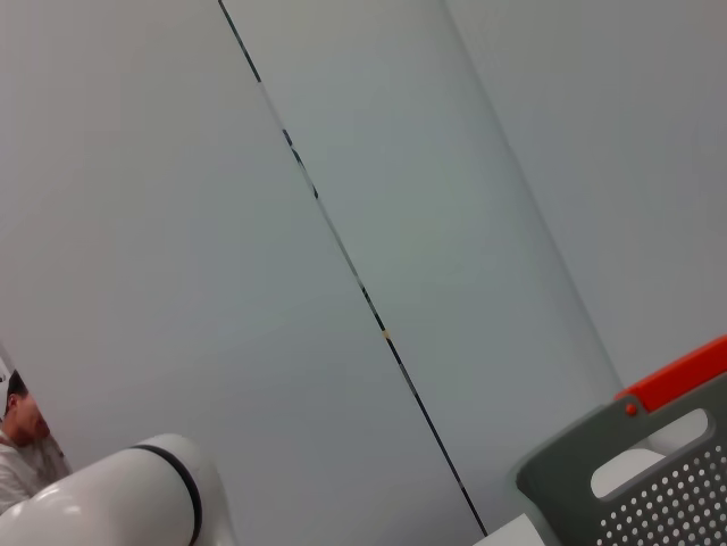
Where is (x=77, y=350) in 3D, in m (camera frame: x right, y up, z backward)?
(-0.332, -0.084, -0.788)

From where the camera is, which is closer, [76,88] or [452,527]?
[76,88]

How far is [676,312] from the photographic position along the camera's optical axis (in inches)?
31.55

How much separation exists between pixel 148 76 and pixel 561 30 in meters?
0.462

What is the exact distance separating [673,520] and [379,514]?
0.404 meters

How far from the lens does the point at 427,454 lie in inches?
34.24

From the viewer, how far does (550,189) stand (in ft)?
2.744

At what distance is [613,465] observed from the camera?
2.717 ft

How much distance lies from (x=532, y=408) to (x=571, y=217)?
252 mm

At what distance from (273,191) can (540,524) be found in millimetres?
504

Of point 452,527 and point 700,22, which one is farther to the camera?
point 452,527

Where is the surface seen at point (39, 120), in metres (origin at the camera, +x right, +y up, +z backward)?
(-0.365, 0.173, -0.768)

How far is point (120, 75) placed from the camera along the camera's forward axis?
0.774 meters

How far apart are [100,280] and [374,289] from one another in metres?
0.316

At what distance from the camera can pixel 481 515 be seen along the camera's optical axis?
35.07 inches

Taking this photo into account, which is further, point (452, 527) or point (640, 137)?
point (452, 527)

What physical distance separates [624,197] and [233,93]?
0.462 m

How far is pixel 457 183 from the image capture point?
2.775 ft

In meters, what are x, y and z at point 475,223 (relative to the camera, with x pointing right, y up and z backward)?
(0.131, 0.067, -0.855)

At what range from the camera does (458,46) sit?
82.8 centimetres

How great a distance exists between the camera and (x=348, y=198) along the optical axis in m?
0.823
